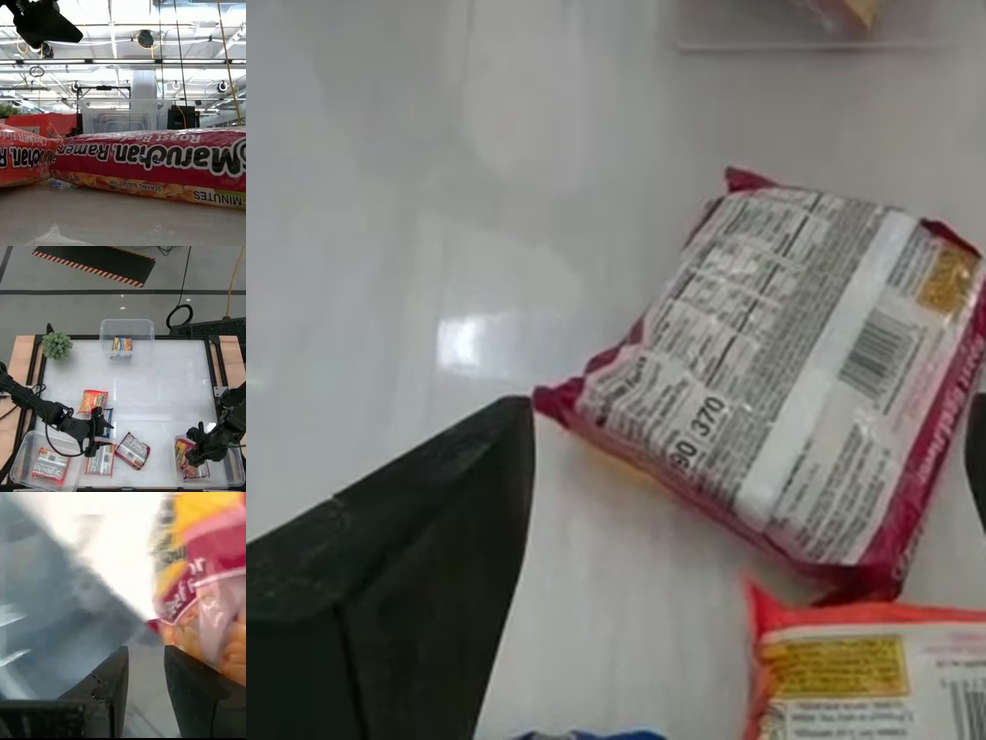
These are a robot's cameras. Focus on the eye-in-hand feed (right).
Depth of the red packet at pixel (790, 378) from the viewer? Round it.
24 centimeters
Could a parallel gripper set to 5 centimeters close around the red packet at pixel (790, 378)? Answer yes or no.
No
